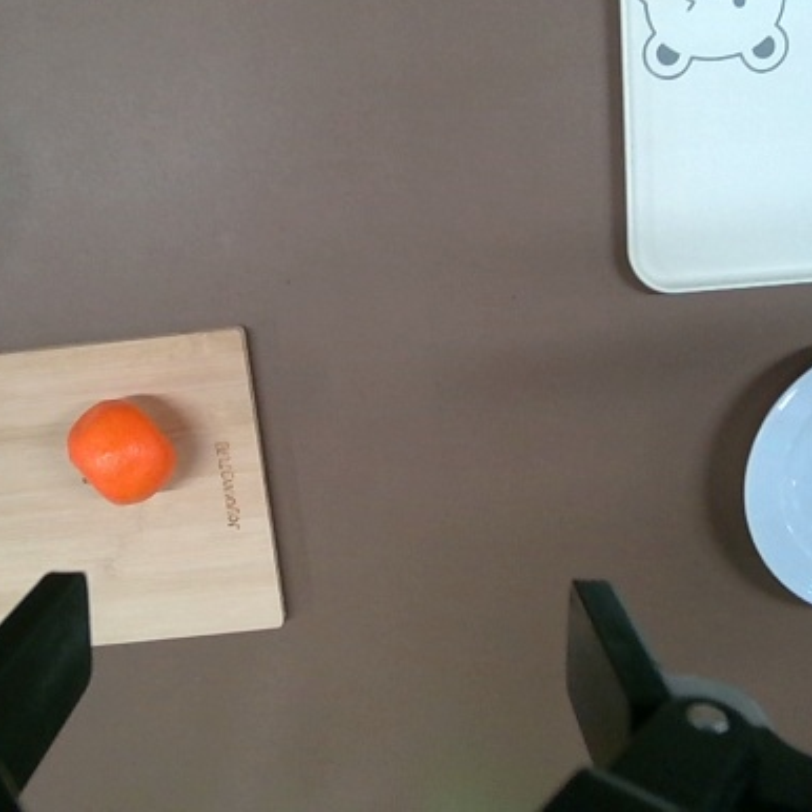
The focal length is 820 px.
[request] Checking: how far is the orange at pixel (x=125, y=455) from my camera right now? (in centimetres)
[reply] 54.2 cm
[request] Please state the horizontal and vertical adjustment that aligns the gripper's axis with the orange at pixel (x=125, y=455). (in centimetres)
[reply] left 16.1 cm; down 6.4 cm
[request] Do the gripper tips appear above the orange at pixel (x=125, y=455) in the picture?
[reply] no
